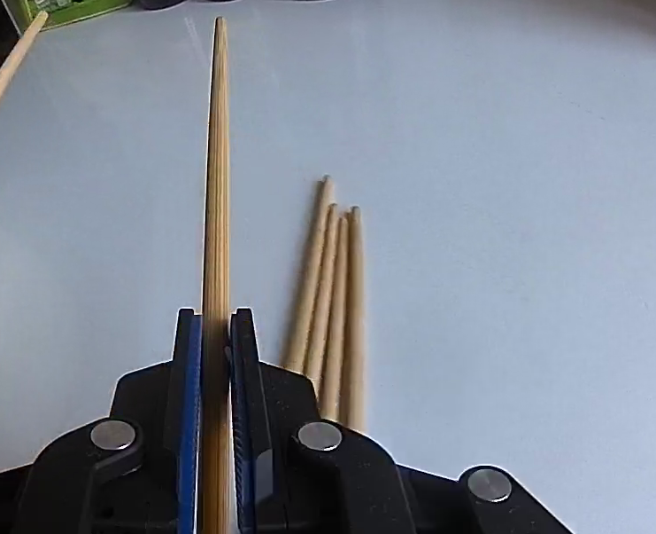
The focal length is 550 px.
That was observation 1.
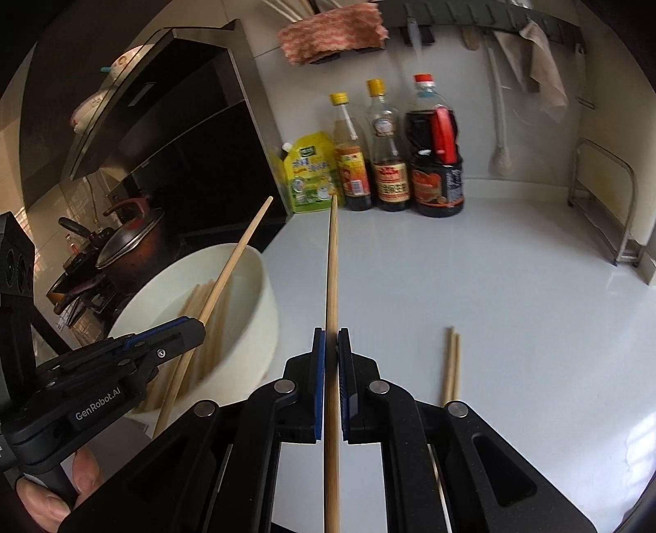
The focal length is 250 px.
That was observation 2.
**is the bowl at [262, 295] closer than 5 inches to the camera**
No

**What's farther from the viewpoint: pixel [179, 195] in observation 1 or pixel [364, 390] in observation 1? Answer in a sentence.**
Of pixel [179, 195] in observation 1 and pixel [364, 390] in observation 1, the more remote from the camera is pixel [179, 195] in observation 1.

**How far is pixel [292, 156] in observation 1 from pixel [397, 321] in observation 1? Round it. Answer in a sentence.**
The distance separating pixel [292, 156] in observation 1 and pixel [397, 321] in observation 1 is roughly 5 inches.

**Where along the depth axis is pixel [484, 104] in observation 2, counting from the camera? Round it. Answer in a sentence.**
Pixel [484, 104] in observation 2 appears at a camera distance of 13 inches.

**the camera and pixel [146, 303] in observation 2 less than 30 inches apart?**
Yes

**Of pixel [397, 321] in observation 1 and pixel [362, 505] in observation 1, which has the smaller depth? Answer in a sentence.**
Looking at pixel [397, 321] in observation 1 and pixel [362, 505] in observation 1, what sits nearer the lens is pixel [362, 505] in observation 1.

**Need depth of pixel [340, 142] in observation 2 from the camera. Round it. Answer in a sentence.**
The estimated depth of pixel [340, 142] in observation 2 from the camera is 17 inches.

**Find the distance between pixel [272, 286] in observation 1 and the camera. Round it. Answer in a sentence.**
Pixel [272, 286] in observation 1 has a depth from the camera of 10 inches.

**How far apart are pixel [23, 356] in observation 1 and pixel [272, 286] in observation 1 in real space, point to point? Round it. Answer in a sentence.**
distance from pixel [23, 356] in observation 1 to pixel [272, 286] in observation 1 is roughly 5 inches

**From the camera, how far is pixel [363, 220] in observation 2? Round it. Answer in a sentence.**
Pixel [363, 220] in observation 2 has a depth from the camera of 19 inches.

